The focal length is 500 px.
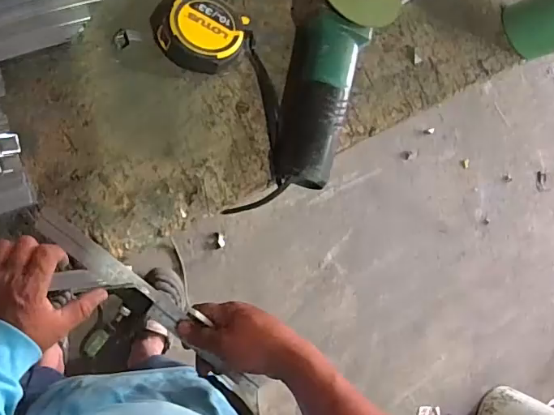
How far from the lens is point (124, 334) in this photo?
3.639 feet

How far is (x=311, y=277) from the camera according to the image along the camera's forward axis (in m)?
1.38

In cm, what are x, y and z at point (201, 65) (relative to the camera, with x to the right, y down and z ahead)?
(-7.0, -15.0, 50.8)

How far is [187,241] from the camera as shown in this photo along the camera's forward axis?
1259 millimetres

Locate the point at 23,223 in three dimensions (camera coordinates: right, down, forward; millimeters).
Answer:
(-260, 12, 470)

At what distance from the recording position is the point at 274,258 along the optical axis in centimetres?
132.8

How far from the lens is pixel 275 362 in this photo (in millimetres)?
449

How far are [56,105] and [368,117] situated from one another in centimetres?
36.5

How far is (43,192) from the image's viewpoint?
18.83 inches

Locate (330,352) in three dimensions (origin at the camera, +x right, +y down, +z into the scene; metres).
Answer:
(0.167, 0.404, 1.406)

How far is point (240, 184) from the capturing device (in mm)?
553

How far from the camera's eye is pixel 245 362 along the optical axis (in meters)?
0.46

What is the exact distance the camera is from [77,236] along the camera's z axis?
485 mm
